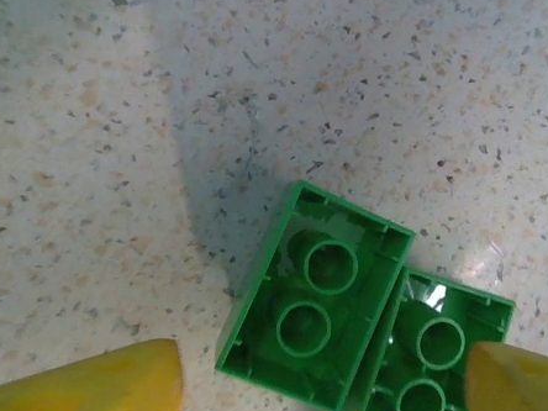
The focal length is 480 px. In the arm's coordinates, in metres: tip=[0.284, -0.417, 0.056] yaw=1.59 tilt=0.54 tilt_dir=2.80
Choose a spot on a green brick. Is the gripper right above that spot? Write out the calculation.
Green brick: at (300, 326)
Going straight down, the gripper lands at: (304, 337)
Error right in the image: about 0.000 m
Error up in the image: about 0.002 m
Image right, in the arm's axes = (cos(yaw), sin(yaw)) = (cos(1.59), sin(1.59)) = (-0.019, 1.000)
Image up, in the arm's axes = (-sin(yaw), cos(yaw)) = (-1.000, -0.019)
Move = error right * image right + error up * image up = 0.000 * (-0.019, 1.000) + 0.002 * (-1.000, -0.019) = (-0.002, 0.000) m
Goal = tip + move = (0.284, -0.417) + (-0.002, 0.000) = (0.282, -0.417) m
Distance to move = sqrt((-0.002)^2 + 0.000^2) = 0.002 m
Lined up (within 0.02 m)? 0.002 < 0.02, so yes
